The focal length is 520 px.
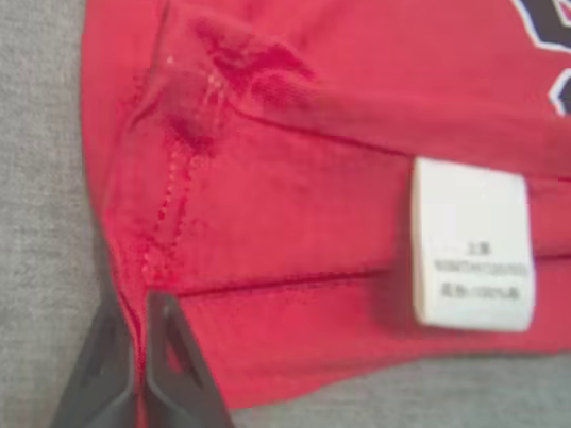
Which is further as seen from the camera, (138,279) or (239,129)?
(239,129)

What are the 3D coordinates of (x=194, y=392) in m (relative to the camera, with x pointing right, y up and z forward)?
(-0.013, -0.027, 0.075)

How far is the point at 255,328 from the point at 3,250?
0.054m

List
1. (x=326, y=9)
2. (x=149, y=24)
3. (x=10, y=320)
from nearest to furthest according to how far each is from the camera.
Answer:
1. (x=10, y=320)
2. (x=149, y=24)
3. (x=326, y=9)

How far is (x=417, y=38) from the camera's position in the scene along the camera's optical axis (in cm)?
17.6

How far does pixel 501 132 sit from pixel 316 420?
9.5 centimetres

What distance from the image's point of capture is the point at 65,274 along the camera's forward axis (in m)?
0.094

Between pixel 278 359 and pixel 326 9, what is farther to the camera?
pixel 326 9

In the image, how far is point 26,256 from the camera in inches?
3.59

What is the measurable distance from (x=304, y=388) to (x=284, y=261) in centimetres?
2.8

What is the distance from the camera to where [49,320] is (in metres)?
0.089

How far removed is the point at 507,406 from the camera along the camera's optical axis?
13.6cm

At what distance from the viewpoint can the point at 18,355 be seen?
3.30 inches

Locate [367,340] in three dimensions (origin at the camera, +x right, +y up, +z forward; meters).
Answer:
(0.018, -0.028, 0.122)

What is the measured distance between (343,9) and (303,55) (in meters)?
0.027

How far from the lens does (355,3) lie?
0.174m

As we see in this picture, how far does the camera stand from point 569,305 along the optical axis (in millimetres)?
154

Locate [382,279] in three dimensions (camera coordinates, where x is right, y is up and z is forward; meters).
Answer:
(0.022, -0.016, 0.131)

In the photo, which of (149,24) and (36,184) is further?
(149,24)

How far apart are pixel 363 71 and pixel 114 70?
0.241 ft

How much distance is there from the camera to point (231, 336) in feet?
0.352

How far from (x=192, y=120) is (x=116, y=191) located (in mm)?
27

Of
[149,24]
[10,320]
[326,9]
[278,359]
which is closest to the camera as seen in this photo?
[10,320]
